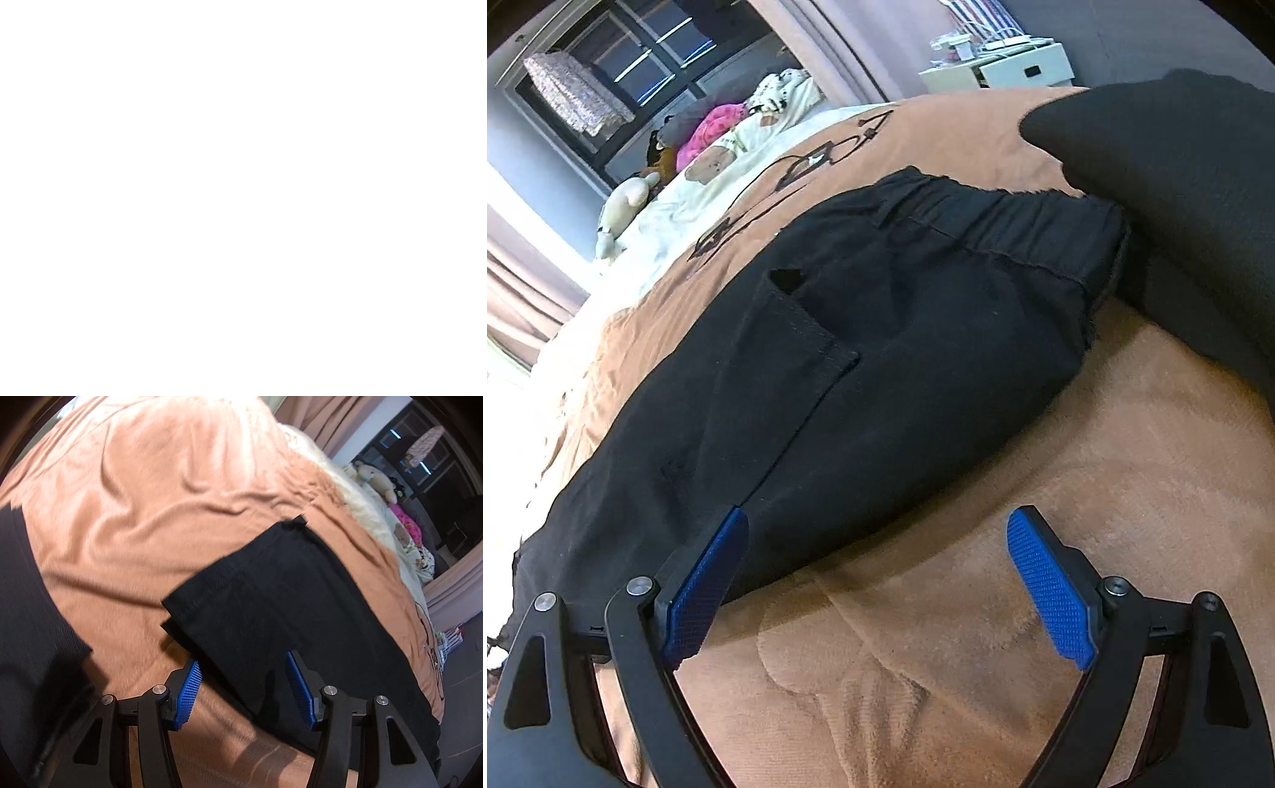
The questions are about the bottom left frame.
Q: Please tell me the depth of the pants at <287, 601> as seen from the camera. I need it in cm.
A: Approximately 17.1 cm.
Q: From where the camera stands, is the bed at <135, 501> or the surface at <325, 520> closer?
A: The bed at <135, 501> is nearer the lens.
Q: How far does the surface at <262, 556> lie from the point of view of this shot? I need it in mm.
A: That's 178 mm.
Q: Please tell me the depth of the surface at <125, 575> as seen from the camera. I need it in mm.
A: About 124 mm from the camera.
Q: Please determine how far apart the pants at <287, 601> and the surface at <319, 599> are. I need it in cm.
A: Estimated: 5.2 cm.
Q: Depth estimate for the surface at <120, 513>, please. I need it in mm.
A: Maybe 141 mm.
